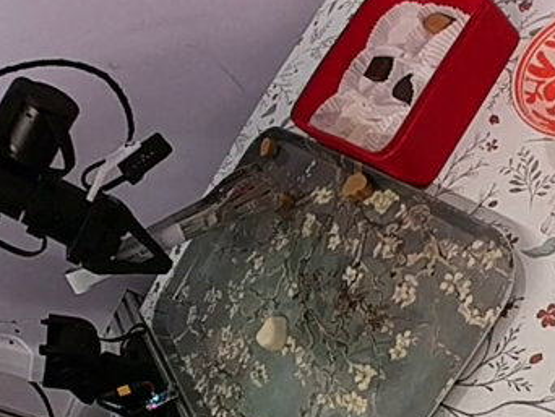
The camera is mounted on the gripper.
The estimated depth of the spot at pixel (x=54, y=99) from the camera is 470 mm.
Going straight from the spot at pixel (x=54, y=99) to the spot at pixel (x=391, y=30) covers 352 mm.
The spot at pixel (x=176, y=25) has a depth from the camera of 782 mm.
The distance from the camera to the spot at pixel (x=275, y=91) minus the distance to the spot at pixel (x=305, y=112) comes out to 189 mm.
